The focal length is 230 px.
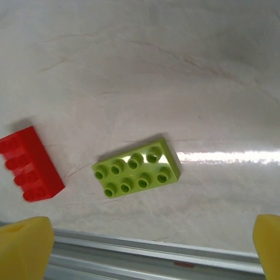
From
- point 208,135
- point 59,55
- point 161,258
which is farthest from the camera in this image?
point 161,258

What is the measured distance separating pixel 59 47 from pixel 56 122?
6.0cm

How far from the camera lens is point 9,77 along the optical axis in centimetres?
19.6

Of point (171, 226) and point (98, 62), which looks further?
point (171, 226)

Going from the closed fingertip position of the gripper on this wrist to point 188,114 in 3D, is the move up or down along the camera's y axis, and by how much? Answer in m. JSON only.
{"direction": "up", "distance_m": 0.052}

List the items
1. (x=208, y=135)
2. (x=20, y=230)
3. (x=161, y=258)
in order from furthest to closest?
1. (x=161, y=258)
2. (x=208, y=135)
3. (x=20, y=230)

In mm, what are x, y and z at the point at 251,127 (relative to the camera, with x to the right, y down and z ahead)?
(69, -7, 138)

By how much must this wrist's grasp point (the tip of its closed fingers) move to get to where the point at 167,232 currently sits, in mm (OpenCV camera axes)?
(18, 43, 99)

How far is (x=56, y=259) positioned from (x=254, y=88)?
27.6cm

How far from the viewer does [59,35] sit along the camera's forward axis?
0.165 m

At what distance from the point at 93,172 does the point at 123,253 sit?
10.0 cm

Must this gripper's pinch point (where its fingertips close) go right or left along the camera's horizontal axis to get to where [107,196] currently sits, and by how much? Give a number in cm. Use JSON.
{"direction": "left", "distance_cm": 3.0}

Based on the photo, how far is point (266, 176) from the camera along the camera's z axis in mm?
144

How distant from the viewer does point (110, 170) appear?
173 millimetres

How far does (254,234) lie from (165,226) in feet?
0.351

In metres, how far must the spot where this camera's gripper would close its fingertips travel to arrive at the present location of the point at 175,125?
0.080

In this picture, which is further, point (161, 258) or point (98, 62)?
point (161, 258)

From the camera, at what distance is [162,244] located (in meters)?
0.214

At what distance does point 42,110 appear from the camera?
0.195 meters

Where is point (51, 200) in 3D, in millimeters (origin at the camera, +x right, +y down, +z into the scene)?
(-89, 61, 233)

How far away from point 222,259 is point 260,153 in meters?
0.103

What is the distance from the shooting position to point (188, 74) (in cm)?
14.1

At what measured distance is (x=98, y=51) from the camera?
15.7 cm

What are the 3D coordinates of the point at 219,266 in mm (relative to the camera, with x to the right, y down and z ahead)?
(69, 110, 195)

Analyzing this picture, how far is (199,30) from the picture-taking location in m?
0.130

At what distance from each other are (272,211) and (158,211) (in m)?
0.083
